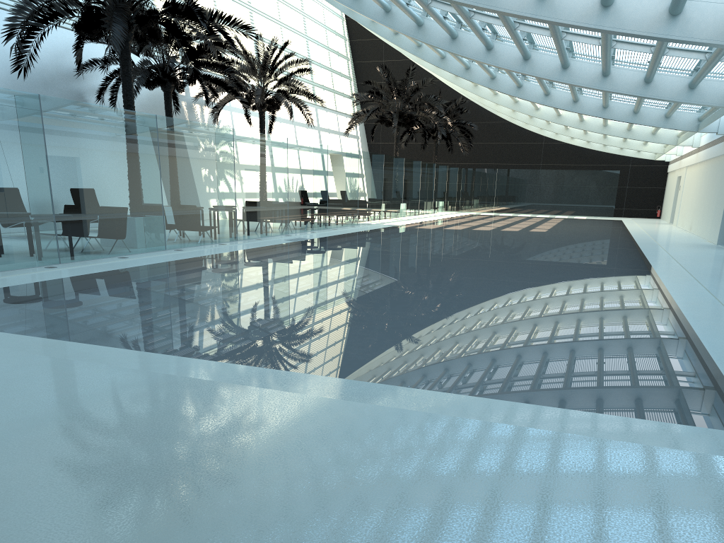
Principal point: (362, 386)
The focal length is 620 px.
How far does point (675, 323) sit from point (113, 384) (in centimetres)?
615

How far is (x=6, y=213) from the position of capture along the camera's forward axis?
9436 mm

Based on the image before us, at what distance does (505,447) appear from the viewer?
348cm

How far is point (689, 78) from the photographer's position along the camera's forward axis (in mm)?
14003

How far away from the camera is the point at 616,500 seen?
2.91m

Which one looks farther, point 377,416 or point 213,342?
point 213,342

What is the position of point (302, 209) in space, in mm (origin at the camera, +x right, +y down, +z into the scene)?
(-1799, -5382, 18787)

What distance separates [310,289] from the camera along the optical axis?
8.90 m

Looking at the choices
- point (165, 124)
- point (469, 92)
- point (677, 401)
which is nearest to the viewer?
point (677, 401)

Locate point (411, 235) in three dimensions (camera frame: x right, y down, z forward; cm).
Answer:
(157, -483, 1971)

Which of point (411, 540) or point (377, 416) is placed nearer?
point (411, 540)

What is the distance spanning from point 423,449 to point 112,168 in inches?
405

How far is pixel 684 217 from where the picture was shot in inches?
1040

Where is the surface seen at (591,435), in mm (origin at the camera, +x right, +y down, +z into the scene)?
(1396, 298, 3750)

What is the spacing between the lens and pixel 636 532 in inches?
104

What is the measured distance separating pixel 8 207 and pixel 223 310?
4733mm

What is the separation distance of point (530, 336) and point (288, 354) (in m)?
2.56

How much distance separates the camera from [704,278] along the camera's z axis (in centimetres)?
1076

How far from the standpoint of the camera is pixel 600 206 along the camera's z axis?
36.6 metres

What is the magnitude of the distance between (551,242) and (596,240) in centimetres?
247

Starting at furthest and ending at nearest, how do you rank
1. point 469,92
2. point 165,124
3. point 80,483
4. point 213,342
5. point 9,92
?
point 469,92 → point 165,124 → point 9,92 → point 213,342 → point 80,483

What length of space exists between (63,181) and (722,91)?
45.8ft

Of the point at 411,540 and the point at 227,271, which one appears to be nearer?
the point at 411,540
